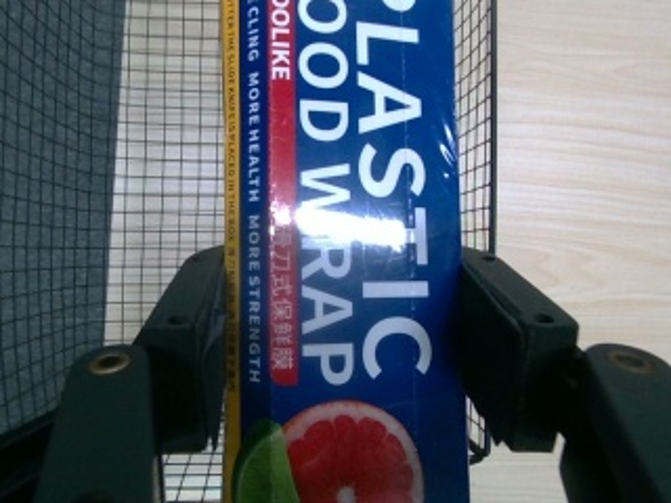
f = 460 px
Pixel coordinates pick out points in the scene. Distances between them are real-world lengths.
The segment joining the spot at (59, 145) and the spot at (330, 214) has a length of 95.2 centimetres.
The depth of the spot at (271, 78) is 8.1 centimetres.
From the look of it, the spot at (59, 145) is 84.0 centimetres from the camera.
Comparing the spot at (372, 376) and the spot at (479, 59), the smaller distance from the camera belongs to the spot at (372, 376).
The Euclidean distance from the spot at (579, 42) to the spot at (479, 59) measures 9.4 centimetres.
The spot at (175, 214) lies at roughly 35.3 centimetres from the camera.
